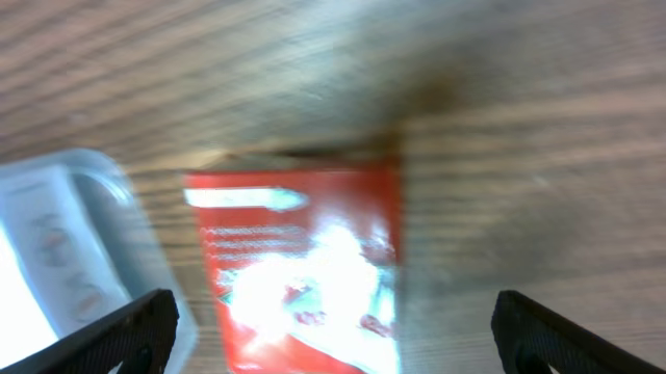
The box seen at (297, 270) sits 26 millimeters from the gripper's fingertips.
